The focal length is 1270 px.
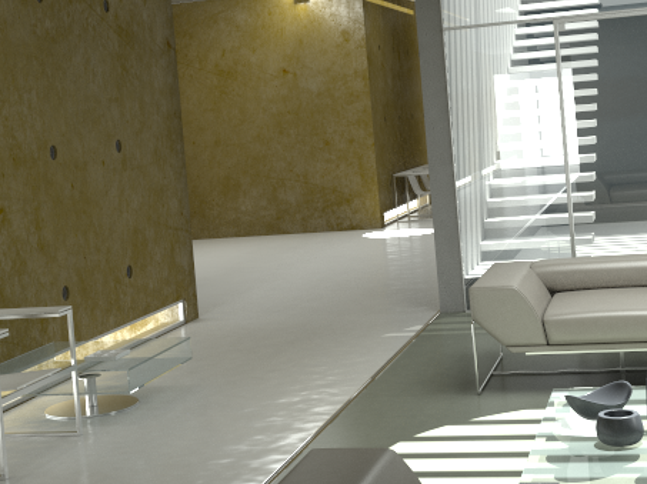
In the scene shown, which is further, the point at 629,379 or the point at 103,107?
the point at 103,107

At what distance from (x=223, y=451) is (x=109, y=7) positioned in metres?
4.07

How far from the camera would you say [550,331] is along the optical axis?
6.60 metres

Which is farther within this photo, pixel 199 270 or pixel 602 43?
pixel 199 270

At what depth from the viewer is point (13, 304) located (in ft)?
24.5

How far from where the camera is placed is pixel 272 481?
17.9 ft

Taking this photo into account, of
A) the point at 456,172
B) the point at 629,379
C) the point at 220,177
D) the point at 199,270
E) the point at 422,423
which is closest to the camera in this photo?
the point at 422,423

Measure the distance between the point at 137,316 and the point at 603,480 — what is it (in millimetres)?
5288

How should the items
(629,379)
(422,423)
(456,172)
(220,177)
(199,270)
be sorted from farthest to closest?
1. (220,177)
2. (199,270)
3. (456,172)
4. (629,379)
5. (422,423)

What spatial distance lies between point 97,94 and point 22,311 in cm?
259

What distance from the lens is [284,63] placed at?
1704 centimetres

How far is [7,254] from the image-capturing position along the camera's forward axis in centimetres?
743

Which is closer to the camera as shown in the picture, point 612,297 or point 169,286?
point 612,297

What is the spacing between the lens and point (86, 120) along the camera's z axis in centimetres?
851

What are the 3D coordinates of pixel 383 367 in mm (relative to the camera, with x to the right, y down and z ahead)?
(360, 750, 7689)

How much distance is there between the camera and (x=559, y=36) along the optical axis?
29.7ft

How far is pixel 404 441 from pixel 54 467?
1637 mm

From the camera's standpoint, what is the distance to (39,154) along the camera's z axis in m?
7.85

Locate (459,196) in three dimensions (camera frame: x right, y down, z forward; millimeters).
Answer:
(1010, -343, 9432)

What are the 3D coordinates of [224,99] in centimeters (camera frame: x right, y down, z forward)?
(-136, -196, 1732)

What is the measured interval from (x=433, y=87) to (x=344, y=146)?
7598 millimetres

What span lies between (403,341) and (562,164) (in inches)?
73.4

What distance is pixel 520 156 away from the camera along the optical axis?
365 inches
